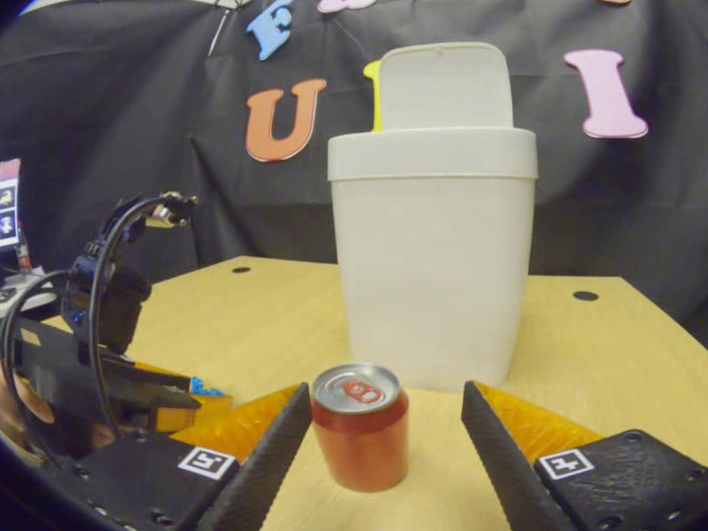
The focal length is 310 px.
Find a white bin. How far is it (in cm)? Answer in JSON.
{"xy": [432, 183], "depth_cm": 25.2}
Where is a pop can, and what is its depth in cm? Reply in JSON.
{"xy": [358, 400], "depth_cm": 16.4}
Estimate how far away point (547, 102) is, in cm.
60.0
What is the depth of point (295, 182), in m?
0.879
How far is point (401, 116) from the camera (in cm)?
42.4
